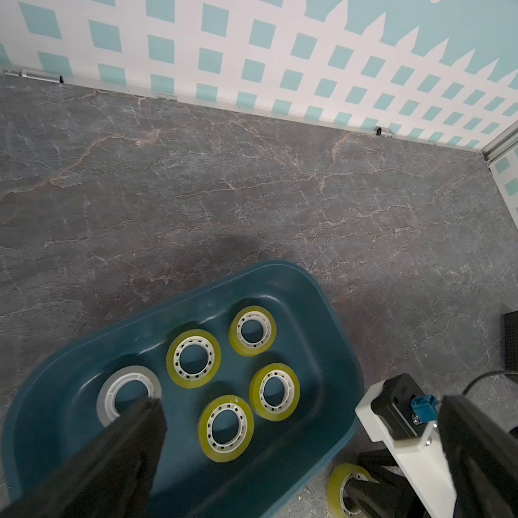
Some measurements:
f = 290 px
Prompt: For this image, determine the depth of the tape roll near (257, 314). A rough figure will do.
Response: roughly 31 cm

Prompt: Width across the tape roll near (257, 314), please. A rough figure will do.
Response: roughly 5 cm

